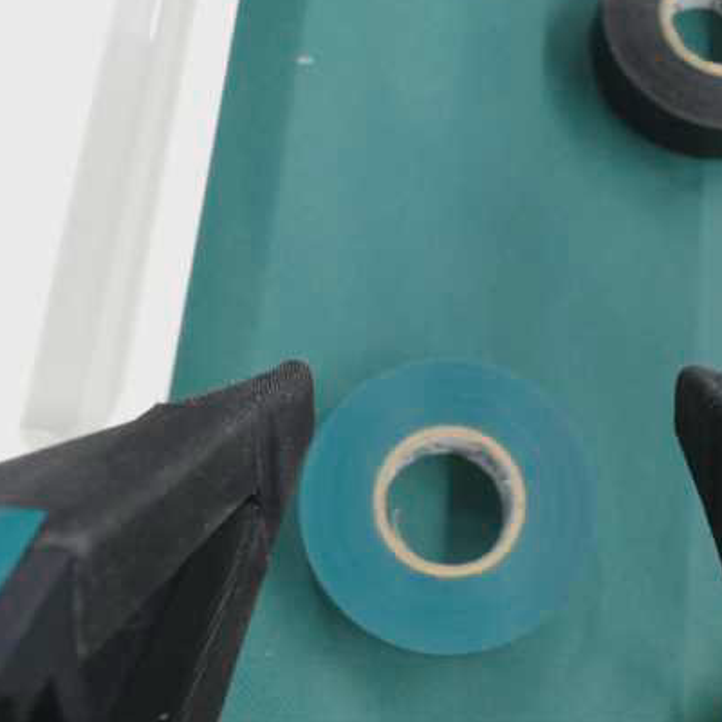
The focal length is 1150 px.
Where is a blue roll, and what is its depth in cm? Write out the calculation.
Location: (428, 408)
Opposite edges: (298, 508), (591, 508)
Size in pixels = 591 − 298 = 293 px
Actual size ≈ 7.1 cm
Distance = focal length × actual size ÷ size in pixels = 1150 × 7.1 ÷ 293 = 27.9 cm
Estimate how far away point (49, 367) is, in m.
0.29
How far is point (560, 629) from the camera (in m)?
0.29
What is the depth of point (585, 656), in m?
0.29
